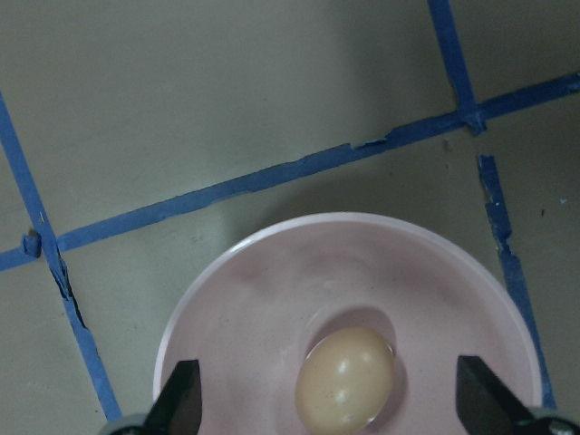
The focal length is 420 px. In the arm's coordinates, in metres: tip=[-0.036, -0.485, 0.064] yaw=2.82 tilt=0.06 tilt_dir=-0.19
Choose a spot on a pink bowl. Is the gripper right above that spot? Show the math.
Pink bowl: at (313, 275)
Where the gripper would land: (323, 313)
Gap right in the picture ≈ -0.005 m
Gap up in the picture ≈ 0.021 m
Picture right, in the arm's axes = (cos(yaw), sin(yaw)) = (cos(2.82), sin(2.82)) = (-0.949, 0.316)
Picture up, in the arm's axes = (-sin(yaw), cos(yaw)) = (-0.316, -0.949)
Move = gap right · picture right + gap up · picture up = -0.005 · (-0.949, 0.316) + 0.021 · (-0.316, -0.949) = (-0.002, -0.022) m
Target = tip + move = (-0.036, -0.485) + (-0.002, -0.022) = (-0.038, -0.507) m
Length of the move = √((-0.002)² + (-0.022)²) = 0.022 m
Lined up (within 0.02 m)? 0.022 ≥ 0.02, so no
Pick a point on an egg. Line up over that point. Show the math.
Egg: at (345, 378)
Where the gripper would land: (323, 313)
Gap right in the picture ≈ 0.010 m
Gap up in the picture ≈ -0.021 m
Picture right, in the arm's axes = (cos(yaw), sin(yaw)) = (cos(2.82), sin(2.82)) = (-0.949, 0.316)
Picture up, in the arm's axes = (-sin(yaw), cos(yaw)) = (-0.316, -0.949)
Move = gap right · picture right + gap up · picture up = 0.010 · (-0.949, 0.316) + (-0.021) · (-0.316, -0.949) = (-0.003, 0.023) m
Target = tip + move = (-0.036, -0.485) + (-0.003, 0.023) = (-0.039, -0.462) m
Length of the move = √((-0.003)² + 0.023²) = 0.023 m
Lined up already (within 0.02 m)? 0.023 ≥ 0.02, so no
